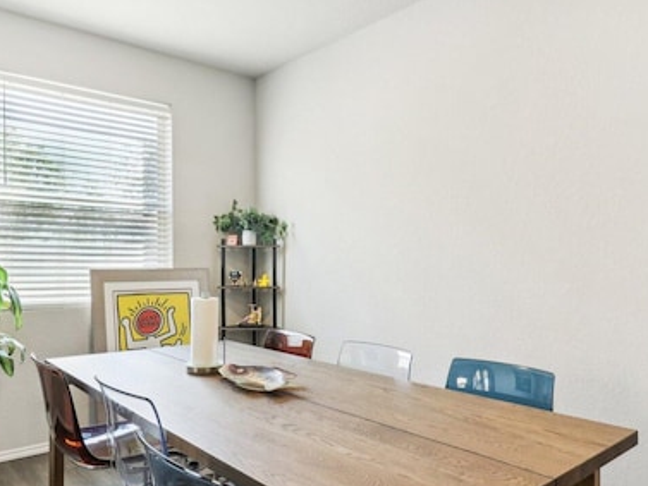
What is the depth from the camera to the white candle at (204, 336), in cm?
218.4
